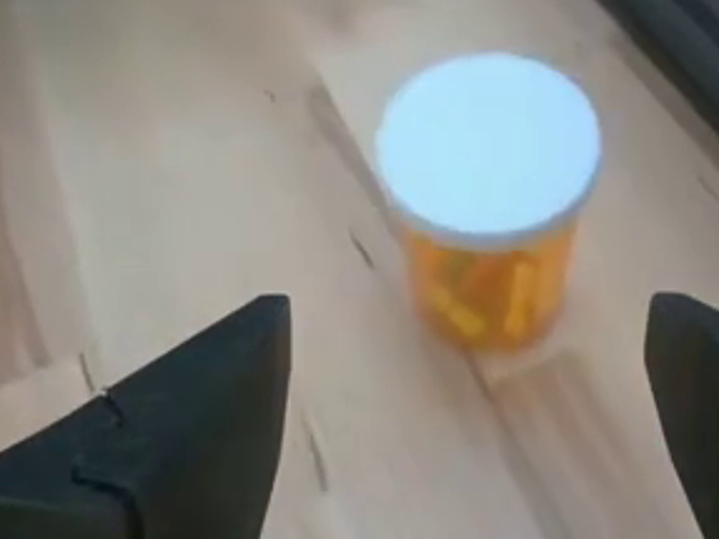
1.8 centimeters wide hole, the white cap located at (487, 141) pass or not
No.
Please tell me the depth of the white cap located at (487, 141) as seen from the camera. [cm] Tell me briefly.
16.2 centimeters.
